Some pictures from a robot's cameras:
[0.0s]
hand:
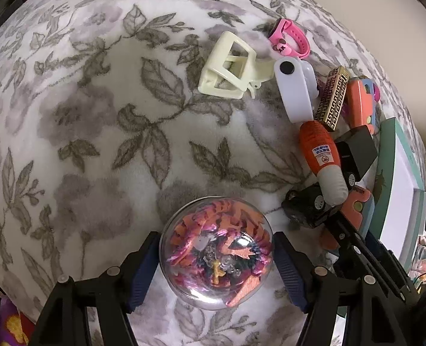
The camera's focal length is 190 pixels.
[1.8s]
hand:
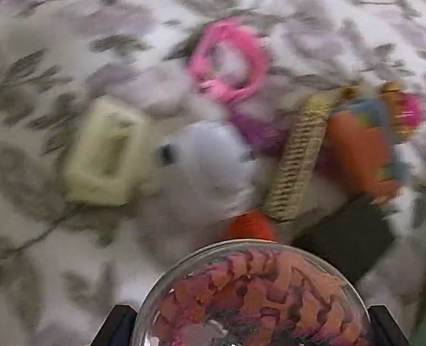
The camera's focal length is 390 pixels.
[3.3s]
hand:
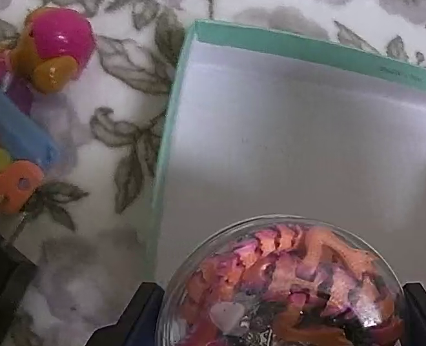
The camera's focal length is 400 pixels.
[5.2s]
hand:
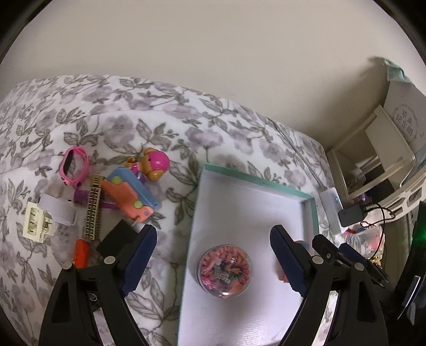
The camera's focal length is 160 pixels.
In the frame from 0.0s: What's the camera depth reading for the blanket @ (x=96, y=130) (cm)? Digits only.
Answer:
11.4
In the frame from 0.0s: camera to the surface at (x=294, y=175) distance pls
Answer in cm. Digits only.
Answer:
14.5
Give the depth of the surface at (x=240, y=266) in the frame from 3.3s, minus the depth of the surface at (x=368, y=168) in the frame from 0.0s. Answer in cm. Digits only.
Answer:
-3.9
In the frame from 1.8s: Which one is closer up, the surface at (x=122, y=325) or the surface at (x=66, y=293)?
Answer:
surface at (x=122, y=325)
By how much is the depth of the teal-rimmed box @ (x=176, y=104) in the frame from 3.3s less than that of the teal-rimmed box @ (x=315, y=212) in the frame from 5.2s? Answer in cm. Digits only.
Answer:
10.5
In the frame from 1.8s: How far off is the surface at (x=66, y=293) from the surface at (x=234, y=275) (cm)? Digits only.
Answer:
13.1
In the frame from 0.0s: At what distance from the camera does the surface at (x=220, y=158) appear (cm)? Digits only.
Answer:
13.2
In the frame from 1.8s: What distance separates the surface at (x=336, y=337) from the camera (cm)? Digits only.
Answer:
9.0
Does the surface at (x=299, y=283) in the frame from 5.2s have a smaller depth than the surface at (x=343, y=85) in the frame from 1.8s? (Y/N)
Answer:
Y
